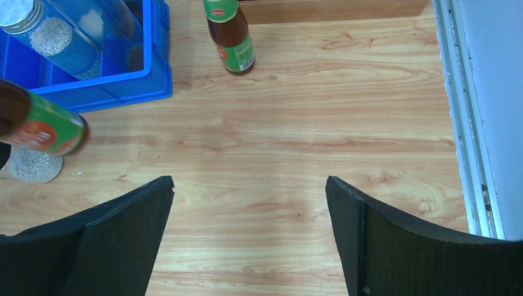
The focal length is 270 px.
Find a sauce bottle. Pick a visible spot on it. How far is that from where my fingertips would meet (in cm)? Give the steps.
Where the fingertips would meet: at (248, 181), depth ≈ 14.9 cm
Sauce bottle: at (41, 127), depth ≈ 24.3 cm
Forward = object depth − fingertip depth = 24.3 − 14.9 = 9.4 cm
Right of the fingertips ≈ -19.6 cm
Down from the fingertips ≈ -3.7 cm
Total distance = √(forward² + right² + down²) = √(9.4² + (-19.6)² + (-3.7)²) = 22.1 cm
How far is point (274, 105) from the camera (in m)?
0.421
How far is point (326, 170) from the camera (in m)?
0.388
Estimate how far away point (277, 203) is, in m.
0.386
